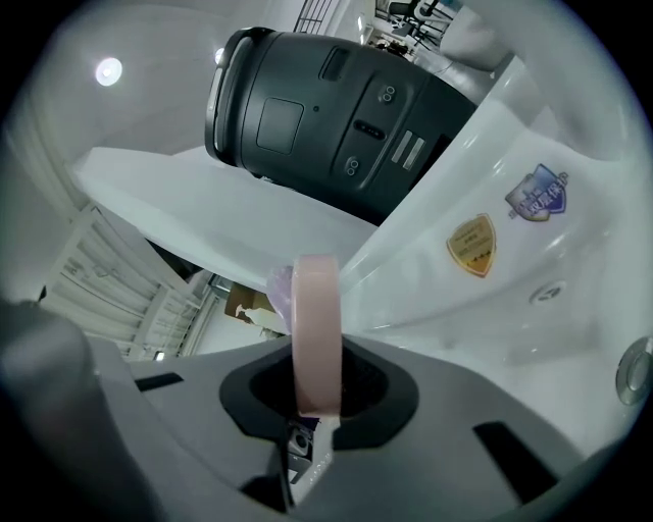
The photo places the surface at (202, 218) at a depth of 12 inches.
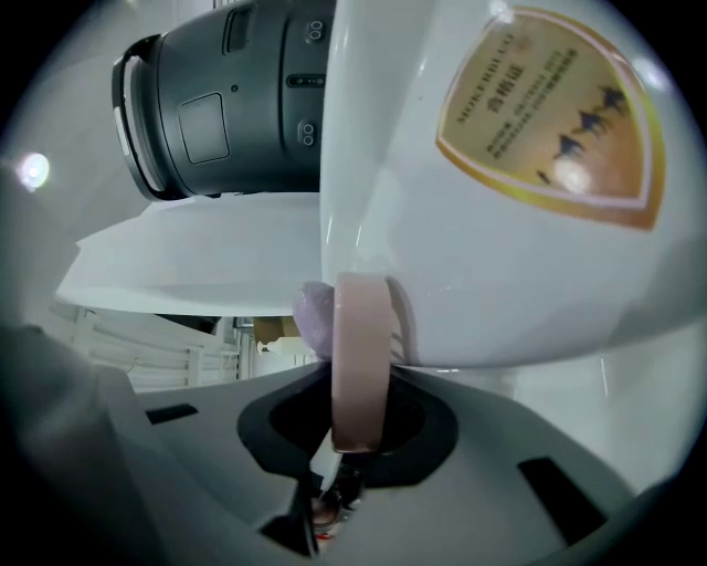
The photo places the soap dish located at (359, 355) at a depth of 3 inches.
